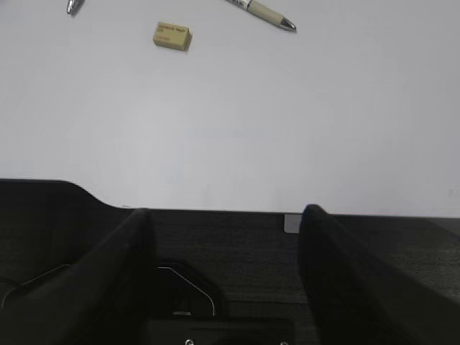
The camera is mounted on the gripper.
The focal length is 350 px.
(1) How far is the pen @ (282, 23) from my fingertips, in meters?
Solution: The distance from the fingertips to the pen @ (282, 23) is 0.289 m.
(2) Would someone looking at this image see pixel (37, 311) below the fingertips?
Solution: Yes.
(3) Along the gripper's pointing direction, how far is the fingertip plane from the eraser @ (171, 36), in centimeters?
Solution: The axial distance from the jaws to the eraser @ (171, 36) is 27.0 cm.
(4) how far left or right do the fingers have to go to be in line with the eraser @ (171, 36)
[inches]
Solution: The TCP must translate sideways to align with the eraser @ (171, 36), by 2.0 in to the left.
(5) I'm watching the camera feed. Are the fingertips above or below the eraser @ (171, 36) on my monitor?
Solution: The fingertips appear below the eraser @ (171, 36) in the photo.
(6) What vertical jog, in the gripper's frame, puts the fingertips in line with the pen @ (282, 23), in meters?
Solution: In the tool frame, the vertical correction needed to align with the pen @ (282, 23) is 0.050 m up.
